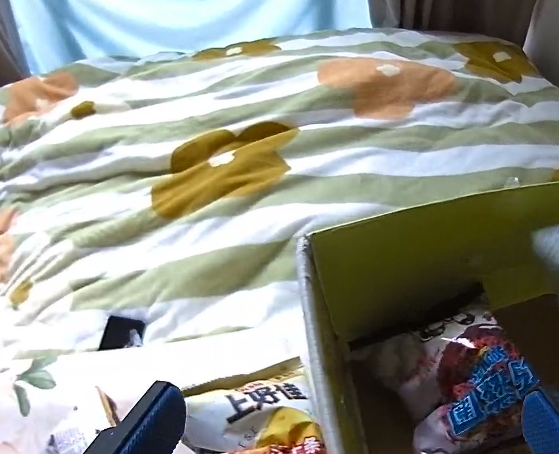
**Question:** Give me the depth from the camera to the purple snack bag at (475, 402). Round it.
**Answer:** About 20 centimetres.

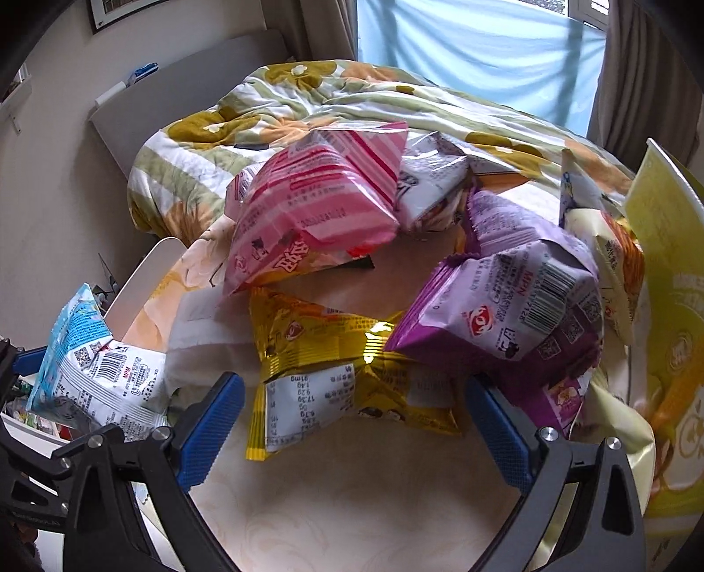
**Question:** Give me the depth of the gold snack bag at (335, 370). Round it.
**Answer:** About 10 centimetres.

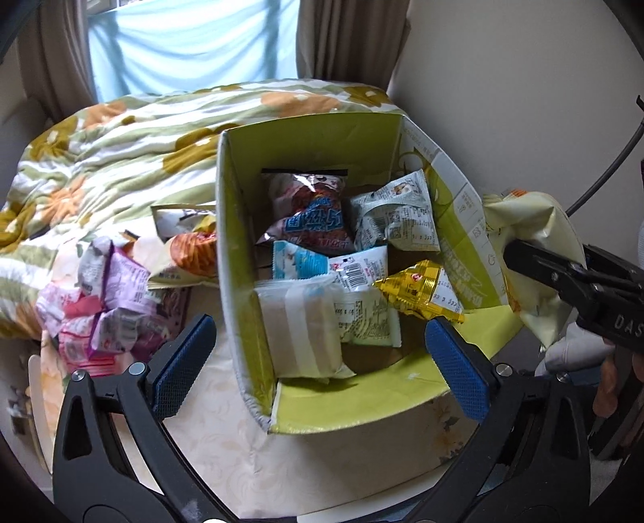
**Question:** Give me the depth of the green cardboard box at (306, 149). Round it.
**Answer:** About 32 centimetres.

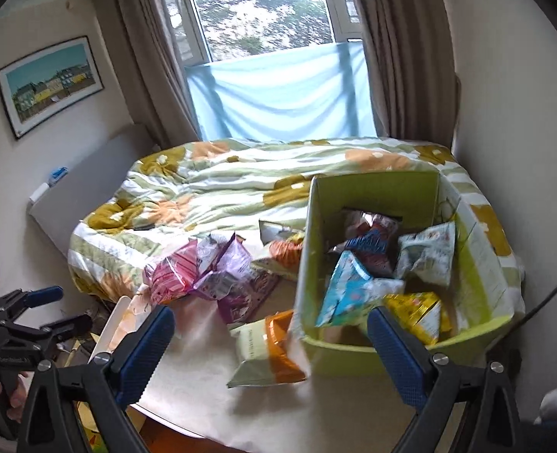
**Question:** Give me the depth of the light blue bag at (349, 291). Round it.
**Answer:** About 29 centimetres.

